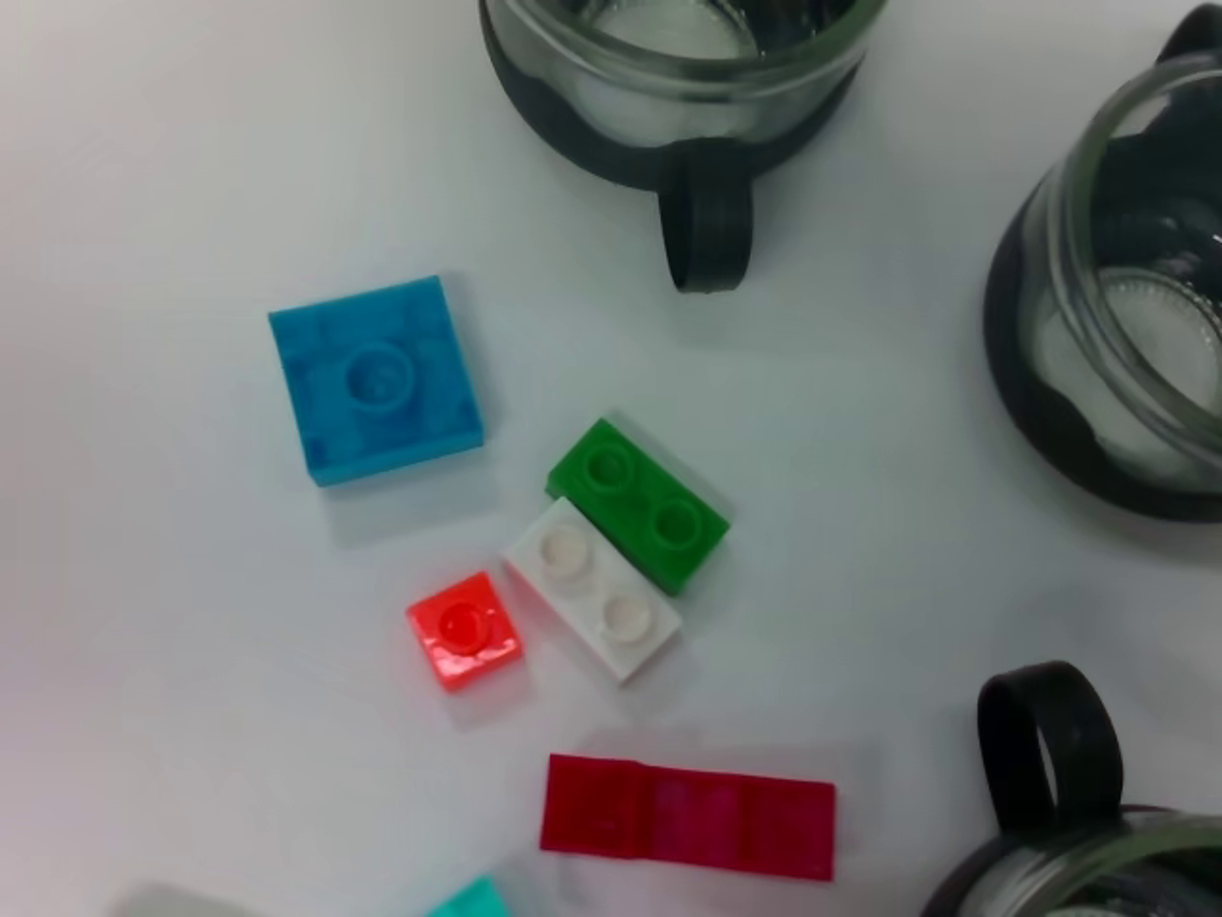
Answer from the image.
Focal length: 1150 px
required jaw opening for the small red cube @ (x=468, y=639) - 1.5 centimeters
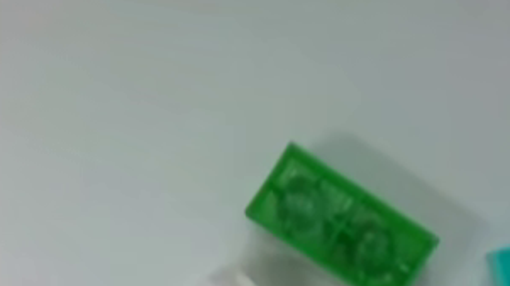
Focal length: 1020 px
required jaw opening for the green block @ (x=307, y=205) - 1.5 centimeters
